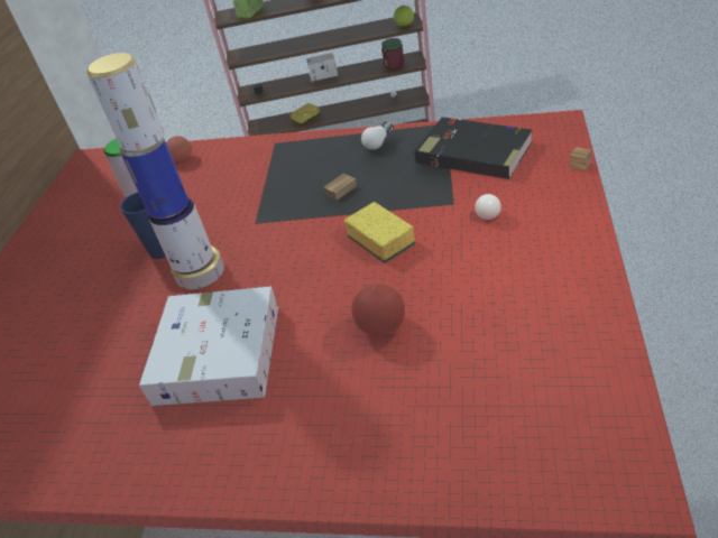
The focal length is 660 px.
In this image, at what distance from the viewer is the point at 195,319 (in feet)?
3.247

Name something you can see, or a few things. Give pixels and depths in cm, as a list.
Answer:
- block (340, 186): 124.1 cm
- cube (580, 159): 117.9 cm
- can (126, 101): 88.9 cm
- ball (488, 206): 110.4 cm

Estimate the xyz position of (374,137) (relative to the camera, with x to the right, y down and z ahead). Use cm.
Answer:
(3.0, -26.1, 131.7)

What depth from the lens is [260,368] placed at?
91.9 cm

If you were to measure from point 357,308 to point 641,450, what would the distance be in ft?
1.315

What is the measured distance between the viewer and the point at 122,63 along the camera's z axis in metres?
0.876

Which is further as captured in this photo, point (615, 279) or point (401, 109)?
point (401, 109)

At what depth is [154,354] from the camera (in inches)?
37.38

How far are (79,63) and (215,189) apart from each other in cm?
130.6

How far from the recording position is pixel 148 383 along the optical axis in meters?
0.910

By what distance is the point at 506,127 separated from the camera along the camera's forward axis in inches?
50.58

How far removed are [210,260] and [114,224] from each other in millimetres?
301

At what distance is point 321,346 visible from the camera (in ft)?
3.208

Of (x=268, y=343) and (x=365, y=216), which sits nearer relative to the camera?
(x=268, y=343)

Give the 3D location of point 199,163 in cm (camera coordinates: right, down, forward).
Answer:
(-34.2, -22.6, 141.7)

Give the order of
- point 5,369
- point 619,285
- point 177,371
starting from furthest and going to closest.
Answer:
point 5,369 → point 619,285 → point 177,371

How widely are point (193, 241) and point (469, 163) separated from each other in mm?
520

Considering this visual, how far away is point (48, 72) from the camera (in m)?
2.223
